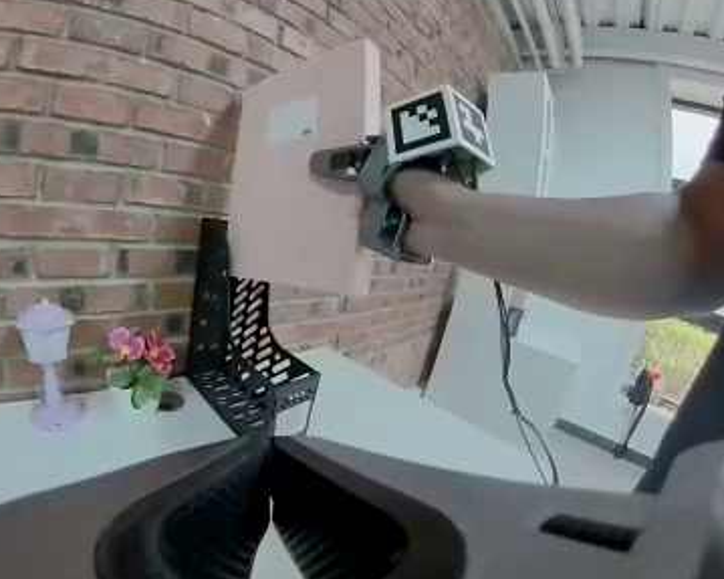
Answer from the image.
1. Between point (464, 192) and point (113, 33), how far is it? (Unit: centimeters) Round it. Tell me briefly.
Straight-line distance, point (113, 33) to point (464, 192): 50 cm.
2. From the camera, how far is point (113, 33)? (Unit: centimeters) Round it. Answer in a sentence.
The depth of point (113, 33) is 26 cm.
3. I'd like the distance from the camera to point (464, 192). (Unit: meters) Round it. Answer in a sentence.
Point (464, 192) is at a depth of 0.27 m.
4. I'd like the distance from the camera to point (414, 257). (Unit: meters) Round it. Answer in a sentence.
Seen from the camera, point (414, 257) lies at a depth of 0.31 m.
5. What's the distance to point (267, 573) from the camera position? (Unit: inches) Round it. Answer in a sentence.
Along the camera's viewing axis, point (267, 573) is 9 in out.
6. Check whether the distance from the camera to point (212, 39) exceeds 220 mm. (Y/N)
Y
